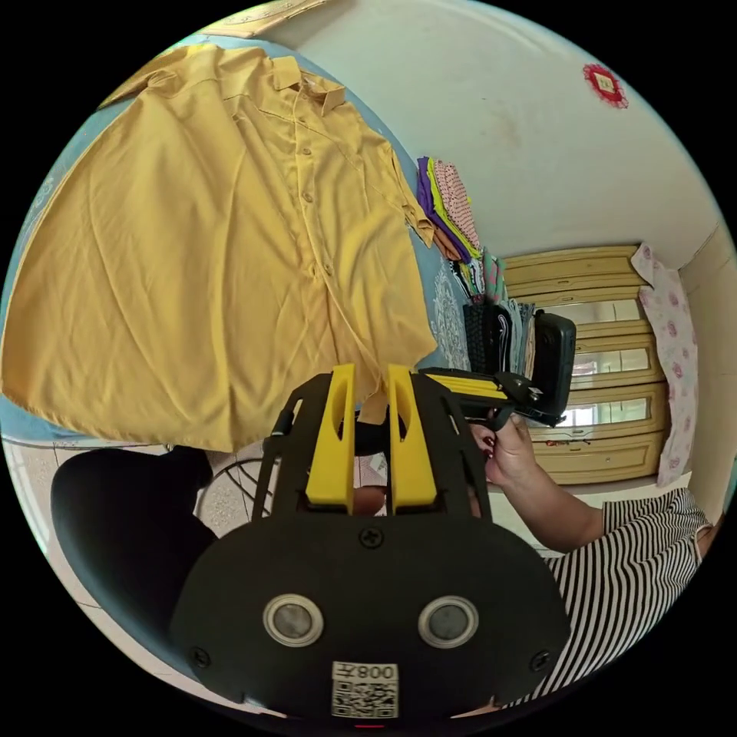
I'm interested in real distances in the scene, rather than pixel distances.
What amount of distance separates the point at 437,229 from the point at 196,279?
0.721 meters

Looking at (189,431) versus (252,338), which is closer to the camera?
(189,431)

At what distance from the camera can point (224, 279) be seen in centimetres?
14.2

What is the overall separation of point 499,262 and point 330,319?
130.0cm

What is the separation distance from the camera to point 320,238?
23.2 cm

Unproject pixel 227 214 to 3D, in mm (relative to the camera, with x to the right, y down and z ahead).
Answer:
(-128, -143, 135)

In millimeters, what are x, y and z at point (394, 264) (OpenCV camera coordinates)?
(47, -208, 378)

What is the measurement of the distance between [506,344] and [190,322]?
39.87 inches

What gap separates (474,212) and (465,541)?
147.1cm

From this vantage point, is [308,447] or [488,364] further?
[488,364]

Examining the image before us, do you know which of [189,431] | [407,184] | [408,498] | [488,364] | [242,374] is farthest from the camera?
[488,364]

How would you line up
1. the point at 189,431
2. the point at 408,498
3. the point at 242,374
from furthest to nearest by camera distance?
the point at 242,374
the point at 189,431
the point at 408,498

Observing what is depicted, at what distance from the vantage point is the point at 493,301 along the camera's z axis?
1.057 m

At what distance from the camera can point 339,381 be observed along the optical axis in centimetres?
10.7

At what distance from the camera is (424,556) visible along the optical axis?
42mm

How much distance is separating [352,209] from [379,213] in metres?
0.095

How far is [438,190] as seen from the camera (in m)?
0.537

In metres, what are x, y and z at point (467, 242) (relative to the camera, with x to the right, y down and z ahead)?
(0.361, -0.483, 0.663)

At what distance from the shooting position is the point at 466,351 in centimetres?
85.6

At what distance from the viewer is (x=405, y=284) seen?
405 millimetres

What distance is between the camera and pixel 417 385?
10.4cm

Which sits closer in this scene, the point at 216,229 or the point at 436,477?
the point at 436,477

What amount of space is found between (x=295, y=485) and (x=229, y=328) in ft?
0.465
